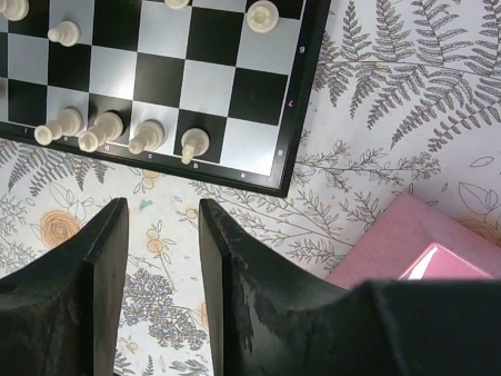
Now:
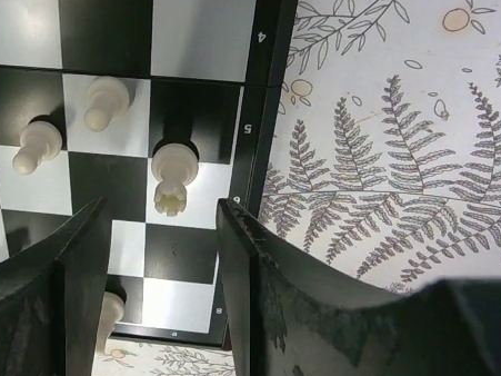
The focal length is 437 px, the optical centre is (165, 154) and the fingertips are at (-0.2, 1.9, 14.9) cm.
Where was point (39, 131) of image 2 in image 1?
out of view
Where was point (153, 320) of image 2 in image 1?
[228, 160]
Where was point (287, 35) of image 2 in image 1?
out of view
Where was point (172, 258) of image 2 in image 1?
[251, 100]
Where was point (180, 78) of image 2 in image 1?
out of view
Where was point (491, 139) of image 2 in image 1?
[494, 20]
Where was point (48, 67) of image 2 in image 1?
out of view
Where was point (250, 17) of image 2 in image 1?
out of view
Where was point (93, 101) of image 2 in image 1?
out of view
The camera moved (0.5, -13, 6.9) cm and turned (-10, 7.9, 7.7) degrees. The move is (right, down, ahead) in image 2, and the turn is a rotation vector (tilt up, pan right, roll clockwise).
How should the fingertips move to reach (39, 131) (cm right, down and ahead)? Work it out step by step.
In image 1: out of view, so can't triangulate
Depth ≈ 16.1 cm
Right of the camera = (x − centre x) × depth ÷ focal length = (39 − 165) × 16.1 ÷ 437 = -4.6 cm
Down from the camera = (y − centre y) × depth ÷ focal length = (131 − 154) × 16.1 ÷ 437 = -0.8 cm
From the fingertips = (right, down, depth) − fingertips = (-4.6, -0.8, 16.1) − (-0.2, 1.9, 14.9) = (-4.4, -2.7, 1.2) cm
Between the fingers? no
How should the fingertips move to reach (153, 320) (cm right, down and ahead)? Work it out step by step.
In image 1: (228, 160)
Lens distortion: small
Without the rotation = (228, 160) rotated by (10, -7.9, -7.7) degrees = (163, 79)
Parallax in y = 79 − 320 = -241 px
Pixels from centre = 79 − 154 = -75 px
Depth = (focal length × move down − pixels from centre × move ahead) ÷ parallax = (437 × (-13) − (-75) × 6.9) ÷ (-241) = (-5681 − (-517.5)) ÷ (-241) = -5163.5 ÷ (-241) = 21.4 cm
Right of the camera = (x − centre x) × depth ÷ focal length = (153 − 165) × 21.4 ÷ 437 = -0.6 cm
Down from the camera = (y − centre y) × depth ÷ focal length = (320 − 154) × 21.4 ÷ 437 = 8.1 cm
From the fingertips = (right, down, depth) − fingertips = (-0.6, 8.1, 21.4) − (-0.2, 1.9, 14.9) = (-0.4, 6.2, 6.5) cm
Between the fingers? no
